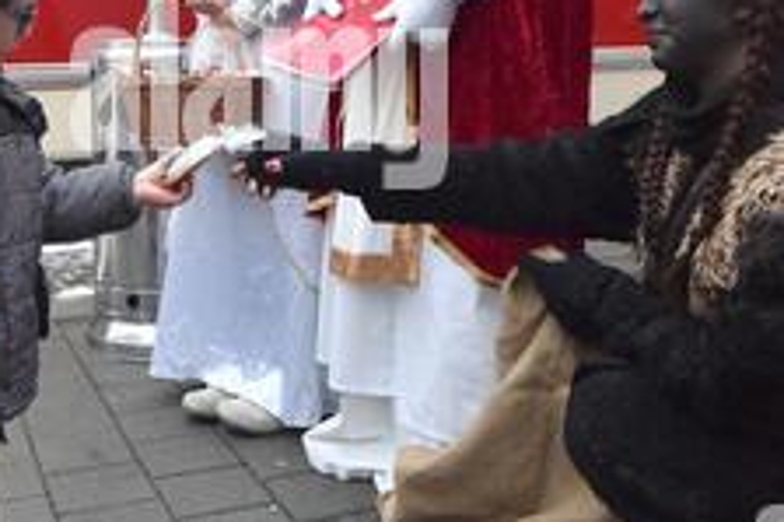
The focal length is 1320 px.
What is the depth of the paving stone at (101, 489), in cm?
330.5
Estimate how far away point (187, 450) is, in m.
3.520
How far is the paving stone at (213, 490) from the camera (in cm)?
325.8
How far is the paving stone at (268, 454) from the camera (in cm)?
348.6
